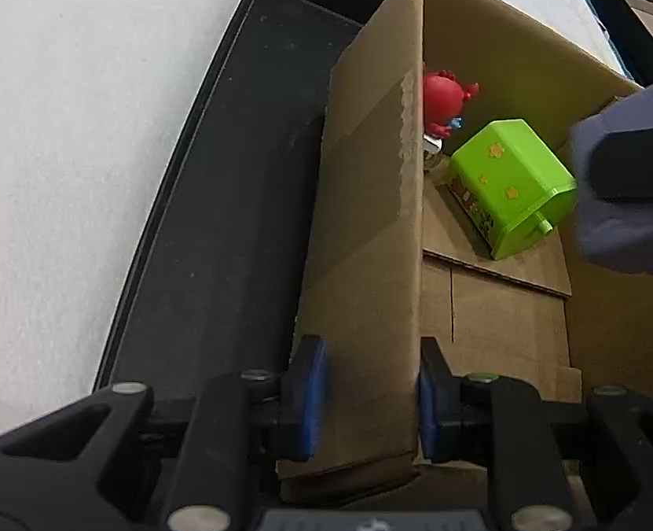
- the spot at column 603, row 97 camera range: 267 mm
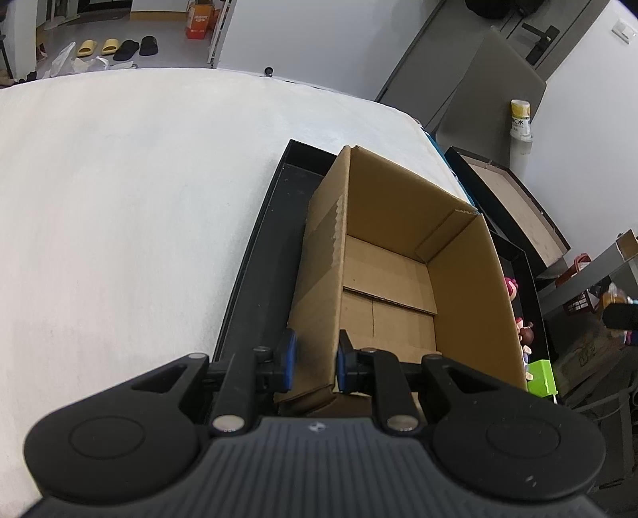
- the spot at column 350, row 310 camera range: 249 mm
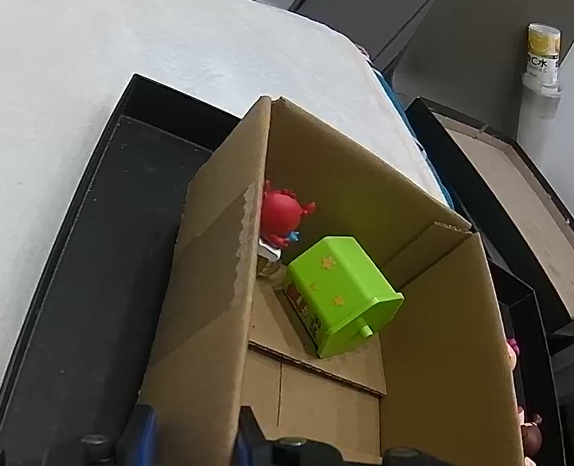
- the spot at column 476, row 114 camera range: 890 mm
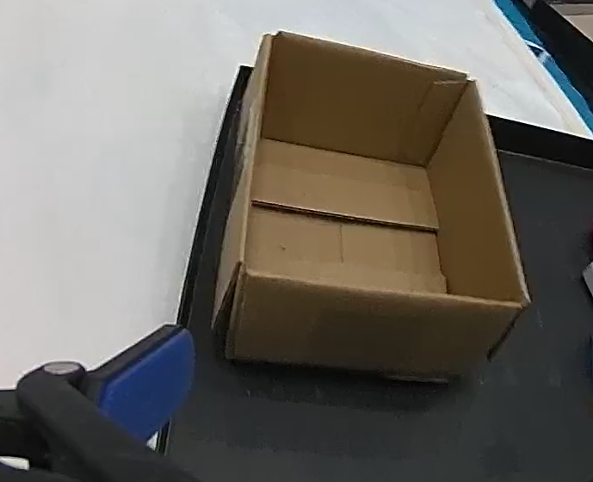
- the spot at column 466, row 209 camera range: 419 mm
